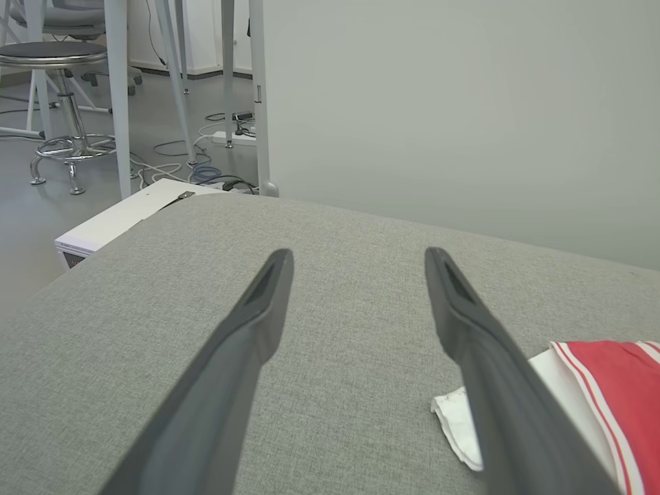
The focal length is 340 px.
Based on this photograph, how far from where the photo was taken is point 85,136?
47.70 inches

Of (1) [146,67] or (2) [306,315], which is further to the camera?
(1) [146,67]

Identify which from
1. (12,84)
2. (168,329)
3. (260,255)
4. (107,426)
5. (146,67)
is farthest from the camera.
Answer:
(146,67)

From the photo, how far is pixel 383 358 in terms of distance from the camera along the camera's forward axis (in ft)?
0.868

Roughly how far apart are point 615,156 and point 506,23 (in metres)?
0.283

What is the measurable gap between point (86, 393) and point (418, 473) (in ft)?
0.745

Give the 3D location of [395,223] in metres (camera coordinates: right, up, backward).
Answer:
(0.090, 0.034, -0.455)

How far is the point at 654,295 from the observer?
356 millimetres

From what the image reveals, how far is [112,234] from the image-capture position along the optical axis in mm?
705

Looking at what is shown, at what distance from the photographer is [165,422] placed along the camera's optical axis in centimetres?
5.8

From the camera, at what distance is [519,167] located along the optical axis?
578 millimetres

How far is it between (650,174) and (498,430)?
27.38 inches

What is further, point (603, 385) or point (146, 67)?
point (146, 67)

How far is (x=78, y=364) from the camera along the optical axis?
25.3 cm

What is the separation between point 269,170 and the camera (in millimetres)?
766

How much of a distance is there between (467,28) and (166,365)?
58.9cm

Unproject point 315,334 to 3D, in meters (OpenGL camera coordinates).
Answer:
(-0.012, -0.072, -0.280)

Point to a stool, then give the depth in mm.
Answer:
(51, 51), 969 mm
